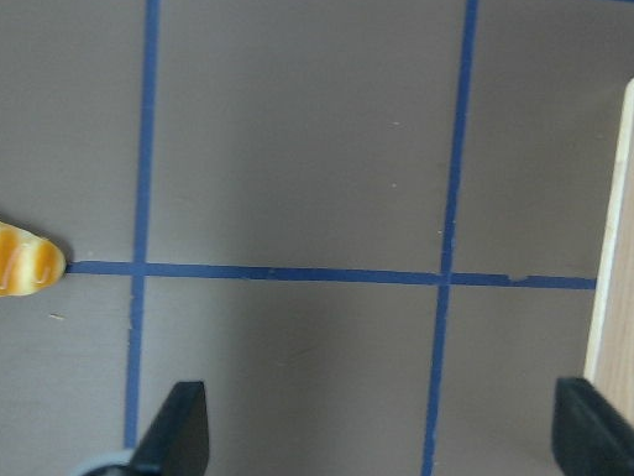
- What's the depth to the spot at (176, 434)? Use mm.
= 118
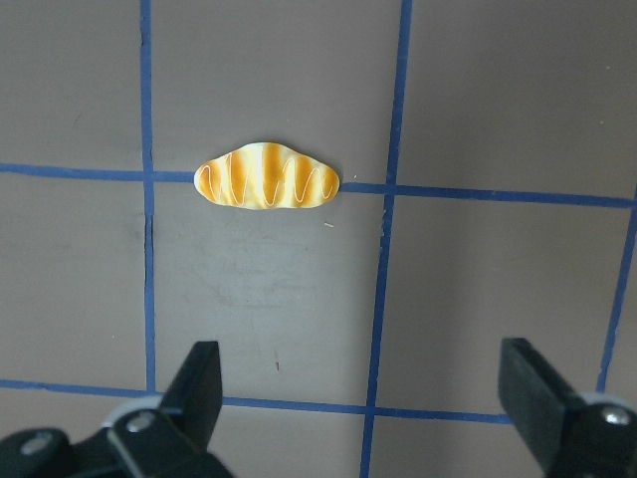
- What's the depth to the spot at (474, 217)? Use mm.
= 455
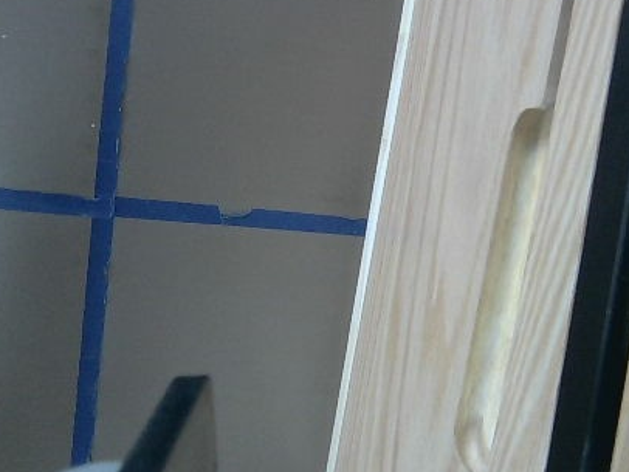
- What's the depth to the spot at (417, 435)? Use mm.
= 285
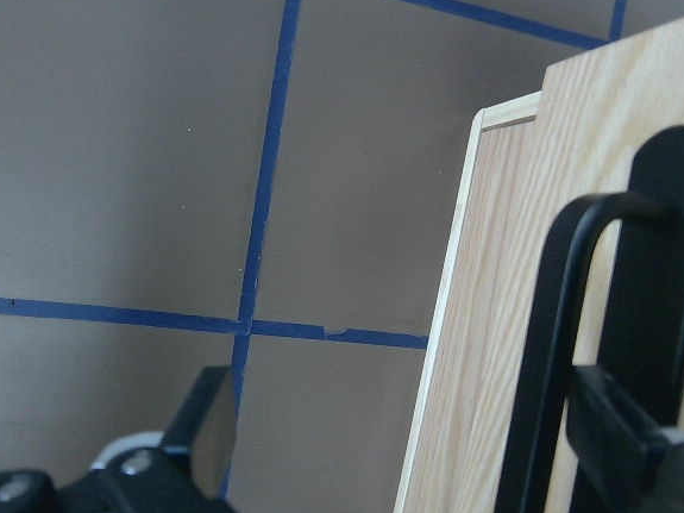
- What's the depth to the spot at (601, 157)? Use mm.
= 206
